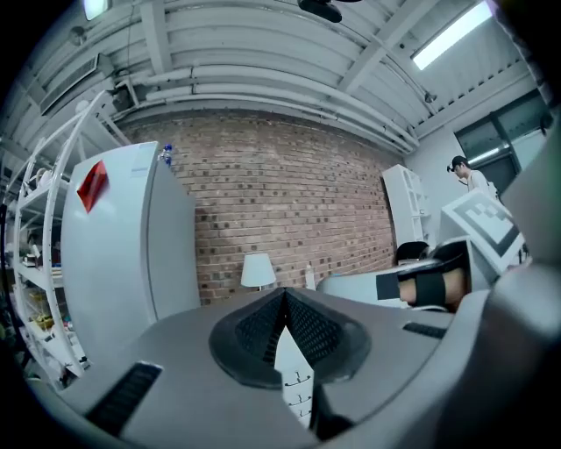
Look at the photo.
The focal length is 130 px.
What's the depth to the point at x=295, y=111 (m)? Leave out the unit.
1.290

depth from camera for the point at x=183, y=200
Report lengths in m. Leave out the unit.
0.611

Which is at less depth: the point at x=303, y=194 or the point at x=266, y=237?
point at x=266, y=237

